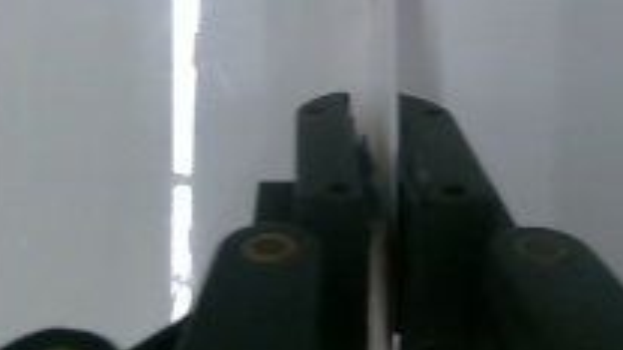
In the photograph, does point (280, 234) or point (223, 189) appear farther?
point (223, 189)

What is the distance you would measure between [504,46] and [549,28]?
1.4 cm

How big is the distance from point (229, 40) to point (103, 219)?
67mm

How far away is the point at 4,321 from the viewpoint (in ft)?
0.665

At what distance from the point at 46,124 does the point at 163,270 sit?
58 mm

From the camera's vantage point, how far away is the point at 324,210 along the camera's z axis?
8.8cm

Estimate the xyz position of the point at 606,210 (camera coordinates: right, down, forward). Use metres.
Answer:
(0.087, 0.011, 0.189)

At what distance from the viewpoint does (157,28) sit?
200 mm

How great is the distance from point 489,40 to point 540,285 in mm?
132

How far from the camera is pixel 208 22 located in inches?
7.80

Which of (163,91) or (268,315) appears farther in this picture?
(163,91)

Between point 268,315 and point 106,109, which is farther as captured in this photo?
point 106,109

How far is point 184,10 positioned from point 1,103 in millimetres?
64

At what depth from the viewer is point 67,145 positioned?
0.664 ft

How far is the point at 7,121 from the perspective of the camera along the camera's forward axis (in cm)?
20.4

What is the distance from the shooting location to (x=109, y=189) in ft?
0.660

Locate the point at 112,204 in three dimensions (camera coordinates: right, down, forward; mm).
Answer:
(-61, 9, 201)

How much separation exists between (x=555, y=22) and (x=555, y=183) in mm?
48

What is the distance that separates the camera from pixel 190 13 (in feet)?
0.652

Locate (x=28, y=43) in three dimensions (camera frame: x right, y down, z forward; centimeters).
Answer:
(-8.8, -4.1, 20.3)

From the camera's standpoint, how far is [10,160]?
8.01 inches
